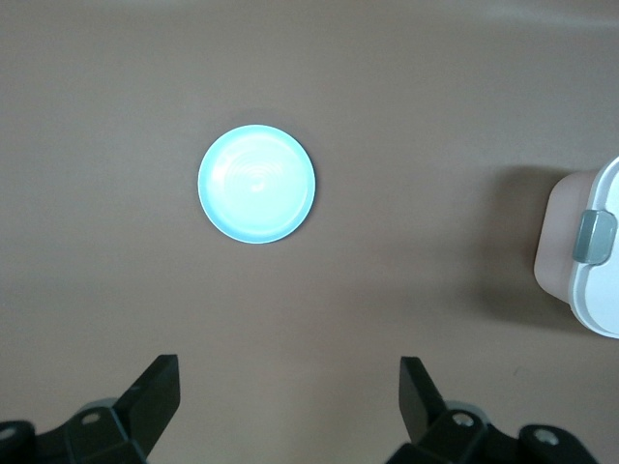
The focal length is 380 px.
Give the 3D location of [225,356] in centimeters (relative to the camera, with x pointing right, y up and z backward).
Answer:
(-14.8, -20.5, -63.8)

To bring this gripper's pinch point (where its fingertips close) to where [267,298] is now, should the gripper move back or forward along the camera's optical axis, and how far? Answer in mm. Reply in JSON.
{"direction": "forward", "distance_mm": 461}

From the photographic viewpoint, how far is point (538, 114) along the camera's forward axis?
58.2 cm

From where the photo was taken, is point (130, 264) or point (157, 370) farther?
point (130, 264)

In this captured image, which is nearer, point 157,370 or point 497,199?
point 157,370

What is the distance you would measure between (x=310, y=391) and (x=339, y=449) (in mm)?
120

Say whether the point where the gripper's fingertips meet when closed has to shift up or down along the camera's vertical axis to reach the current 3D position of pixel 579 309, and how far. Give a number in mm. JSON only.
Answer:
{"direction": "down", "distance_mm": 30}

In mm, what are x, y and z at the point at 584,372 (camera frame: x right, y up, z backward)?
(457, -229, -623)

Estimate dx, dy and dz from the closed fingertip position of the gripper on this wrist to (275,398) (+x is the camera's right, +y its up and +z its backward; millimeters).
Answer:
(-54, -218, -479)

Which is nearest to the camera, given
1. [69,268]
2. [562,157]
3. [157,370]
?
[157,370]

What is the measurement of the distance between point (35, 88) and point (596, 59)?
2.904ft

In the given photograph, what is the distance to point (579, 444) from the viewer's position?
9.3cm

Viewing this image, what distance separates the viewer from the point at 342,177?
1.974 ft

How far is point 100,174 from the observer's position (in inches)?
24.12

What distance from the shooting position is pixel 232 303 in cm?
62.8

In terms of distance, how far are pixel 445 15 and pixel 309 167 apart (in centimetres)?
31.3

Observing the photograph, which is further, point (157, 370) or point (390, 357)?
point (390, 357)

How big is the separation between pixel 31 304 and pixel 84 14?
0.487 m

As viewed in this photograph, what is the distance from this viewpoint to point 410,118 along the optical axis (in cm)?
58.9

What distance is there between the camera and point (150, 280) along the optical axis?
62.9 cm

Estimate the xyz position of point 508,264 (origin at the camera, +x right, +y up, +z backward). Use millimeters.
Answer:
(319, -46, -608)

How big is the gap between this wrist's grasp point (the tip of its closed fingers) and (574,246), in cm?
45.1

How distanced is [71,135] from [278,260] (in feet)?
1.296

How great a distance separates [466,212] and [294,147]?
0.294 meters

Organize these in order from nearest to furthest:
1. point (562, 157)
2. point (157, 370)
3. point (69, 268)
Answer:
1. point (157, 370)
2. point (562, 157)
3. point (69, 268)

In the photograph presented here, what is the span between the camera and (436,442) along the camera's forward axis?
0.095 metres

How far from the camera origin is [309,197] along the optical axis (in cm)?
59.3
